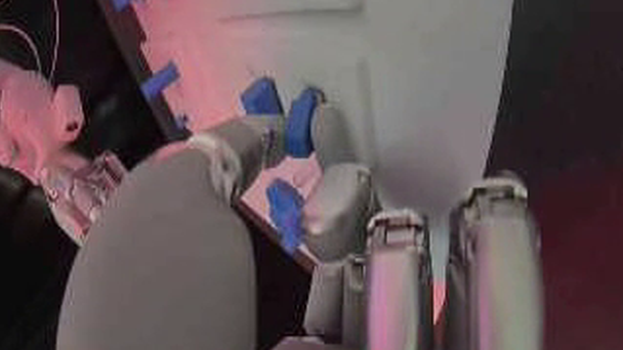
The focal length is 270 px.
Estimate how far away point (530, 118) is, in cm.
6.6
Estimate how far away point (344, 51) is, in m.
0.10
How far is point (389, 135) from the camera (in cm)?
11.6
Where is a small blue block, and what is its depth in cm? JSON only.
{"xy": [262, 98], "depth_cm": 14.1}
